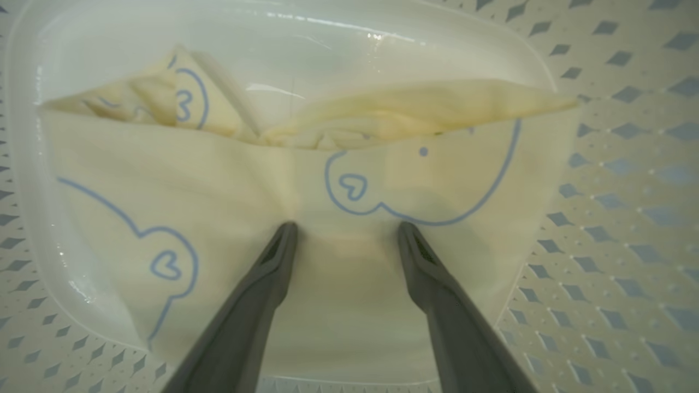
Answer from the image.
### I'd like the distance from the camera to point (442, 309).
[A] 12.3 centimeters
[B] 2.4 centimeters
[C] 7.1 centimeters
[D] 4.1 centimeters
C

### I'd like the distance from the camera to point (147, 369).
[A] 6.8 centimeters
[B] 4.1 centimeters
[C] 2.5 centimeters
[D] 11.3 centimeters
D

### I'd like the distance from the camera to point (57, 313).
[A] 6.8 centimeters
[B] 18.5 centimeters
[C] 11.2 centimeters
C

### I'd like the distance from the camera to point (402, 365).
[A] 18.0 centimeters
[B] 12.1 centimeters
B

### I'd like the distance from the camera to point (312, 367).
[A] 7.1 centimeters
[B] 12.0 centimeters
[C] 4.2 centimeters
B

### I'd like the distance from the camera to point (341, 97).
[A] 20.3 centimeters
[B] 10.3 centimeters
B

